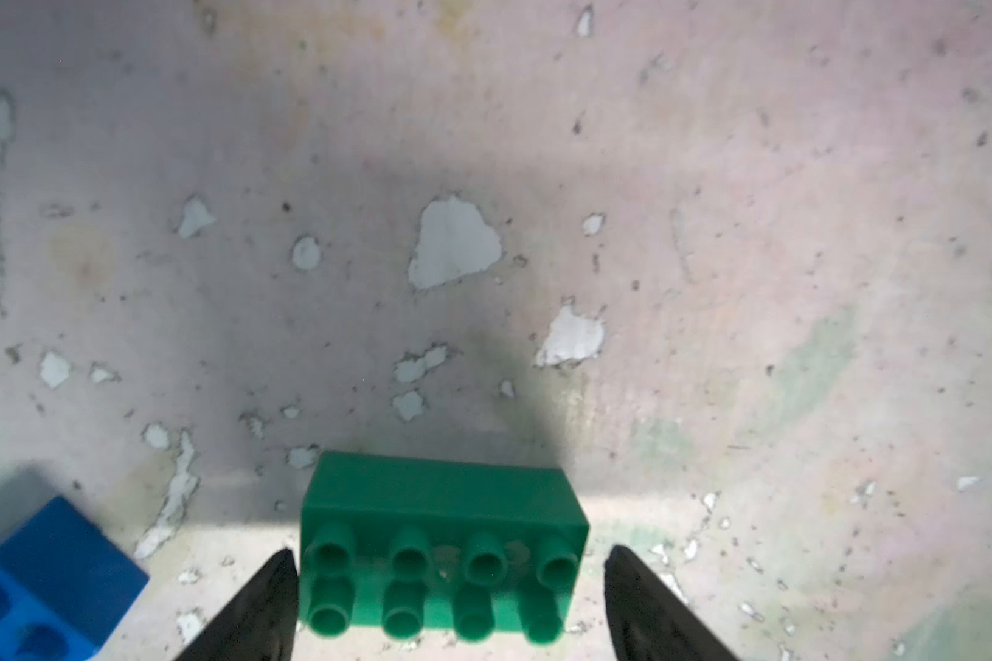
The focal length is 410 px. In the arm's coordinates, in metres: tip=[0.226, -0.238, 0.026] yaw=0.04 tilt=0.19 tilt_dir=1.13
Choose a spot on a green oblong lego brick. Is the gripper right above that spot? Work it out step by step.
Green oblong lego brick: at (443, 540)
Where the gripper would land: (451, 553)
Gap right in the image ≈ -0.002 m
Gap up in the image ≈ 0.008 m
Image right, in the arm's axes = (cos(yaw), sin(yaw)) = (cos(0.04), sin(0.04)) = (0.999, 0.040)
Image up, in the arm's axes = (-sin(yaw), cos(yaw)) = (-0.040, 0.999)
Move = gap right × image right + gap up × image up = -0.002 × (0.999, 0.040) + 0.008 × (-0.040, 0.999) = (-0.002, 0.008) m
New position = tip + move = (0.226, -0.238) + (-0.002, 0.008) = (0.224, -0.230) m
Length of the move = √((-0.002)² + 0.008²) = 0.008 m
Lined up (within 0.02 m)? 0.008 < 0.02, so yes
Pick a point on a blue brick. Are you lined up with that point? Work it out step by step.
Blue brick: at (19, 581)
Where the gripper would land: (451, 553)
Gap right in the image ≈ -0.093 m
Gap up in the image ≈ 0.002 m
Image right, in the arm's axes = (cos(yaw), sin(yaw)) = (cos(0.04), sin(0.04)) = (0.999, 0.040)
Image up, in the arm's axes = (-sin(yaw), cos(yaw)) = (-0.040, 0.999)
Move = gap right × image right + gap up × image up = -0.093 × (0.999, 0.040) + 0.002 × (-0.040, 0.999) = (-0.093, -0.002) m
New position = tip + move = (0.226, -0.238) + (-0.093, -0.002) = (0.133, -0.240) m
Length of the move = √((-0.093)² + (-0.002)²) = 0.093 m
Lined up (within 0.02 m)? 0.093 ≥ 0.02, so no
